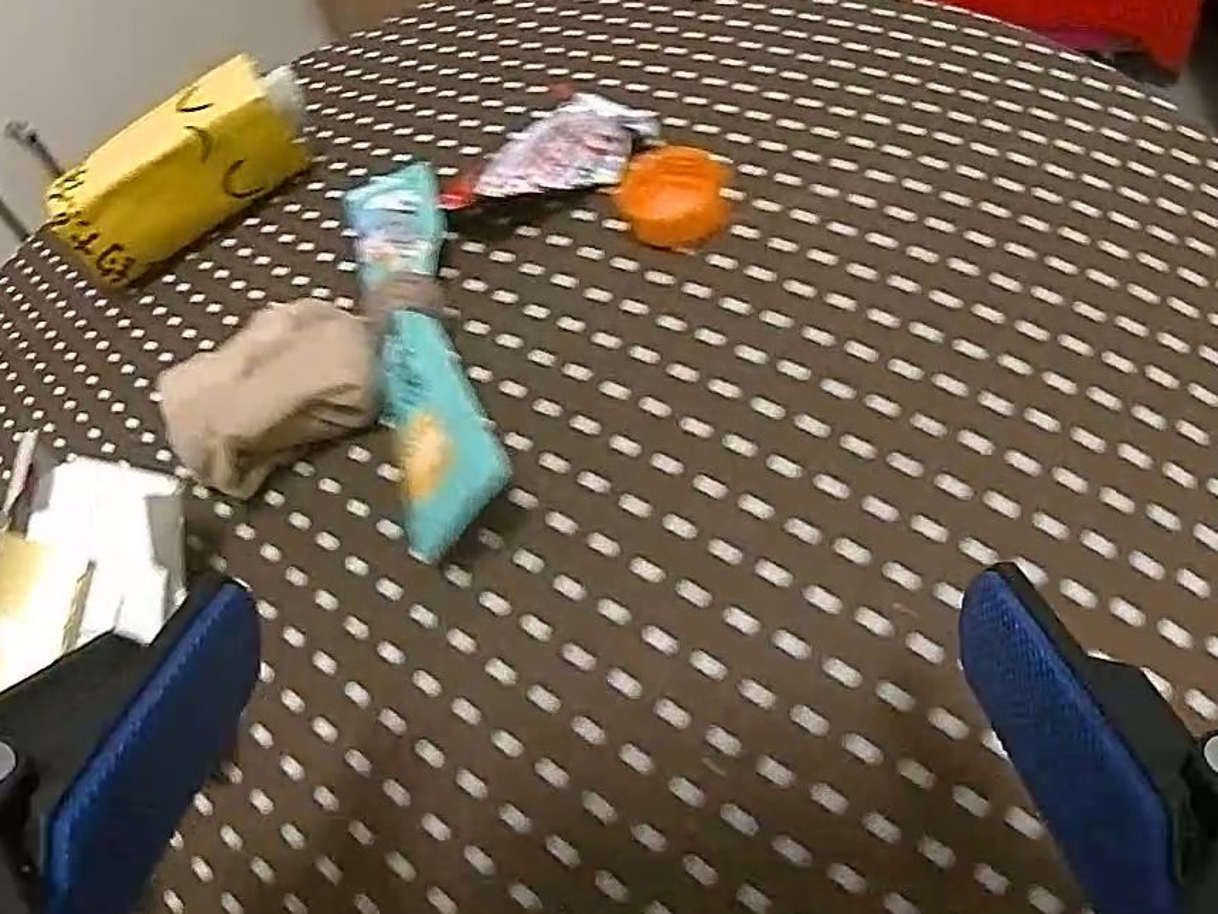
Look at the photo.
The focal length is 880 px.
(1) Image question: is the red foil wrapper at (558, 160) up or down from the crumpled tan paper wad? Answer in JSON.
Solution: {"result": "up"}
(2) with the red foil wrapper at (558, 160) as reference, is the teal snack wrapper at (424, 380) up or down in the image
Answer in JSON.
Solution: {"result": "down"}
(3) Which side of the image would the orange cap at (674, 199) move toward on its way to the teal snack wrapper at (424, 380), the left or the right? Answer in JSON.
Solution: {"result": "left"}
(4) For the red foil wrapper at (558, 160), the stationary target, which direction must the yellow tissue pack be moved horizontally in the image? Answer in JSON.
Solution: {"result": "right"}
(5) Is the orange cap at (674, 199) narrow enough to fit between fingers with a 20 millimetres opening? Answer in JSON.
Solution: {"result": false}
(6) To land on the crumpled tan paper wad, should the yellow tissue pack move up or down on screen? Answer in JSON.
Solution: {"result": "down"}
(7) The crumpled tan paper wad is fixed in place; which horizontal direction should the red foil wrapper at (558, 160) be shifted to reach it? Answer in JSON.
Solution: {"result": "left"}
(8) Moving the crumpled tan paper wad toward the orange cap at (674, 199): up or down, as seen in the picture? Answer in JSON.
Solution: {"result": "up"}
